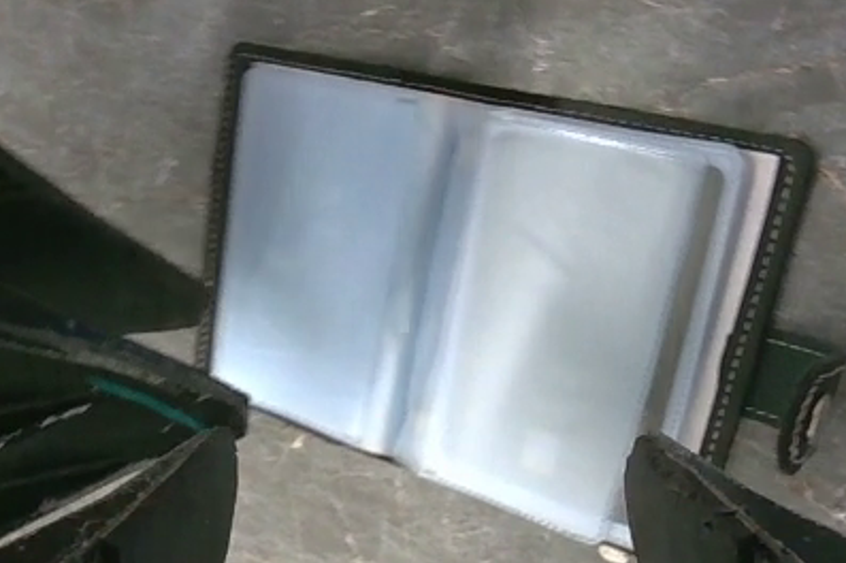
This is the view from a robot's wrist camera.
- How much jaw opening does the card holder located at column 482, row 284 require? Answer in a sentence.
- The physical width of the card holder located at column 482, row 284 comes out to 10.1 cm.
